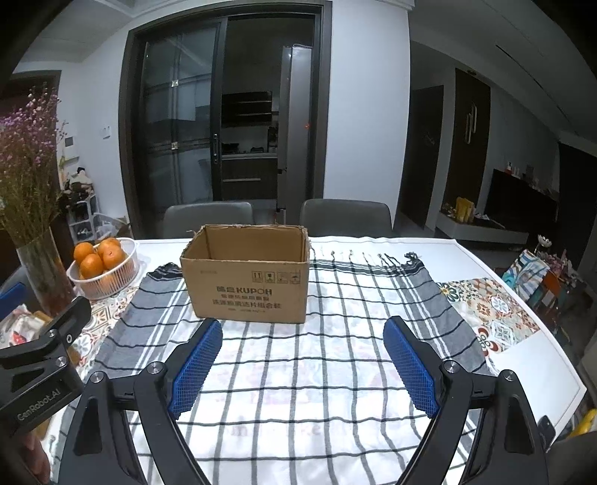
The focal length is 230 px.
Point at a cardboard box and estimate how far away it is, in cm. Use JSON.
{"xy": [245, 273], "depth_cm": 38.0}
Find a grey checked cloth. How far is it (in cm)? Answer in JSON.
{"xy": [309, 403], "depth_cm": 29.9}
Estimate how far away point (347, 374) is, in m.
0.347
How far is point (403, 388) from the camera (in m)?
0.312
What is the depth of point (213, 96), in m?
1.217
